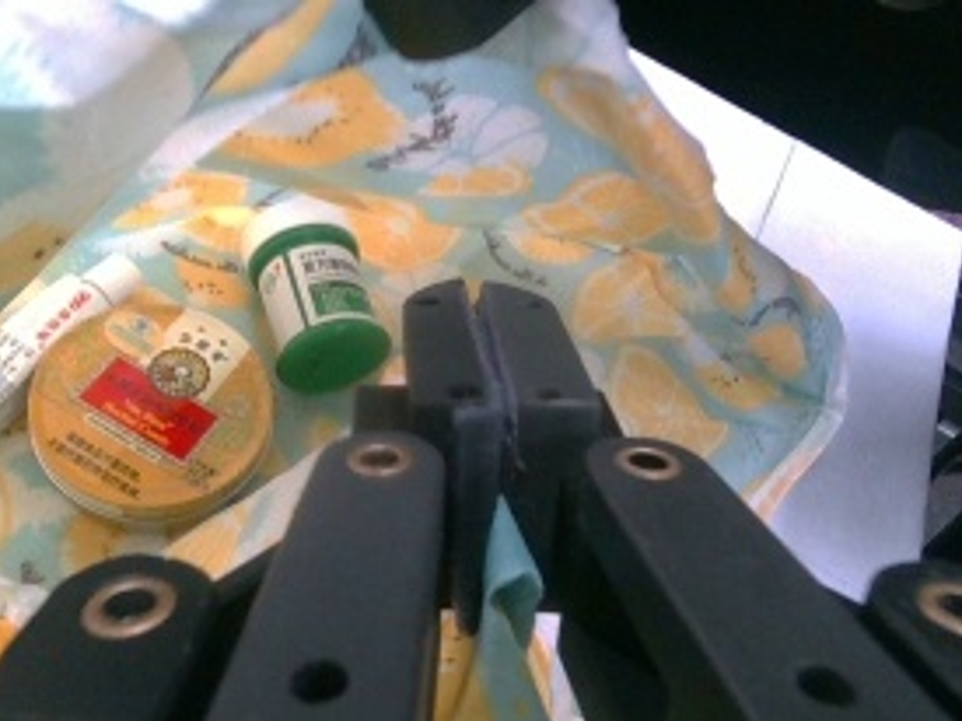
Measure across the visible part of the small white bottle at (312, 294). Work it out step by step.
Physical span ≈ 3.3 cm
Endpoints: (263, 311), (363, 278)
Span in the image = √((363 − 263)² + (311 − 278)²) = 105 px
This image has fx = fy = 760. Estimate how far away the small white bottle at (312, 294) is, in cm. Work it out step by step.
Depth = focal length × physical span ÷ span in the image = 760 × 3.3 ÷ 105 = 23.9 cm
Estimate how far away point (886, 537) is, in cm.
29.6
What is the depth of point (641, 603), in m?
0.068
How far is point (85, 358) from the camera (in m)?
0.217
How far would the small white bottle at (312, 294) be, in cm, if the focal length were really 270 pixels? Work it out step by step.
Depth = focal length × physical span ÷ span in the image = 270 × 3.3 ÷ 105 = 8.5 cm
